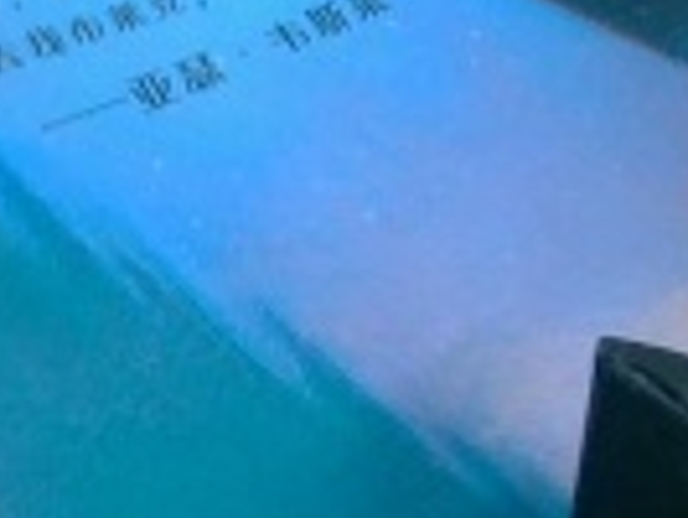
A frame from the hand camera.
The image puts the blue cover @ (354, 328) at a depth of 10.6 cm.
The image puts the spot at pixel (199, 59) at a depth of 12.5 cm.
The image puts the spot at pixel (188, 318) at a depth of 9.9 cm.
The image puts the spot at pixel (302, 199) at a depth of 11.6 cm.
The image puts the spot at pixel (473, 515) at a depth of 9.9 cm.
